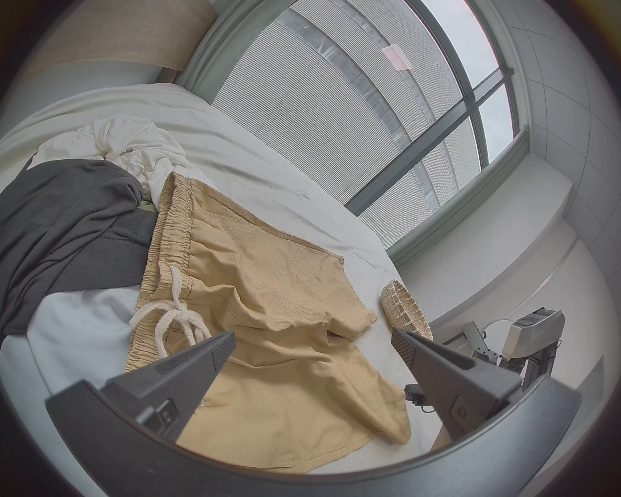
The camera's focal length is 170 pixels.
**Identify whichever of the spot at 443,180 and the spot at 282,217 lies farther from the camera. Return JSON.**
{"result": "spot at 443,180"}

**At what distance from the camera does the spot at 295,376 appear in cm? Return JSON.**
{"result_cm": 18.8}

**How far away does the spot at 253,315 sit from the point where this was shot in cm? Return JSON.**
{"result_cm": 14.7}

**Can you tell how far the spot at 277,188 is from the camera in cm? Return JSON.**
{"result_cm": 54.3}

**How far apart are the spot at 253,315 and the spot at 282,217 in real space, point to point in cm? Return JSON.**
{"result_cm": 33.2}

